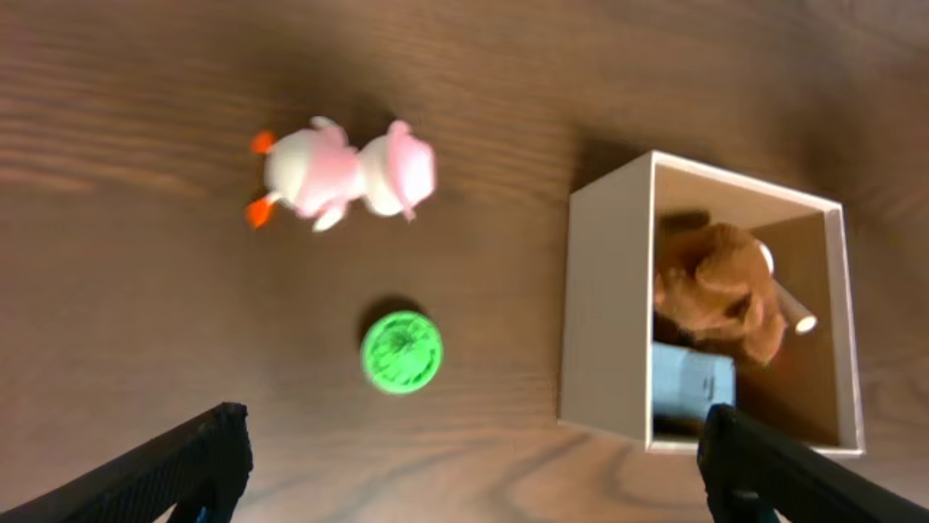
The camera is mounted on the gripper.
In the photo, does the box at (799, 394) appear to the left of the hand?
No

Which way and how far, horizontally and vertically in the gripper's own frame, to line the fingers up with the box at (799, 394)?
Right by 26.0 centimeters, down by 18.2 centimeters

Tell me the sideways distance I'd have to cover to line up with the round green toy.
Left by 4.3 centimeters

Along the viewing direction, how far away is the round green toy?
30.8 centimeters

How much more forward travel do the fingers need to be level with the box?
21.3 centimeters

